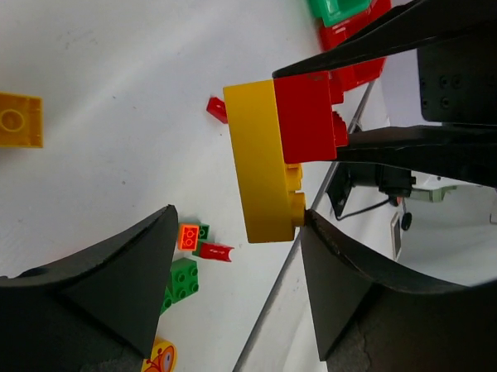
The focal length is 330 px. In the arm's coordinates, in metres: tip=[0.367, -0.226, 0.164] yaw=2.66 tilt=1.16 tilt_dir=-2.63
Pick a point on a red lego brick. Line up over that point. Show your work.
Red lego brick: at (306, 124)
Spot straight below the gripper: (237, 214)
Gap right in the image ≈ -0.008 m, ignoring height (the point only appears right of the landing spot because of the viewpoint)
Gap up in the image ≈ 0.037 m
Image right, in the arm's axes = (cos(yaw), sin(yaw)) = (cos(2.66), sin(2.66)) = (-0.886, 0.463)
Image up, in the arm's axes = (-sin(yaw), cos(yaw)) = (-0.463, -0.886)
Move = gap right * image right + gap up * image up = -0.008 * (-0.886, 0.463) + 0.037 * (-0.463, -0.886) = (-0.010, -0.036) m
New position = tip + move = (0.367, -0.226) + (-0.010, -0.036) = (0.357, -0.262) m
Distance to move = sqrt((-0.010)^2 + (-0.036)^2) = 0.037 m
Already lined up (within 0.02 m)? 0.037 >= 0.02, so no
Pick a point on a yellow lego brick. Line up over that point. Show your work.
Yellow lego brick: at (14, 116)
Spot straight below the gripper: (237, 214)
Gap right in the image ≈ -0.051 m
Gap up in the image ≈ 0.051 m
Image right, in the arm's axes = (cos(yaw), sin(yaw)) = (cos(2.66), sin(2.66)) = (-0.886, 0.463)
Image up, in the arm's axes = (-sin(yaw), cos(yaw)) = (-0.463, -0.886)
Move = gap right * image right + gap up * image up = -0.051 * (-0.886, 0.463) + 0.051 * (-0.463, -0.886) = (0.022, -0.069) m
New position = tip + move = (0.367, -0.226) + (0.022, -0.069) = (0.389, -0.295) m
Distance to move = sqrt(0.022^2 + (-0.069)^2) = 0.072 m
Already lined up (within 0.02 m)? 0.072 >= 0.02, so no
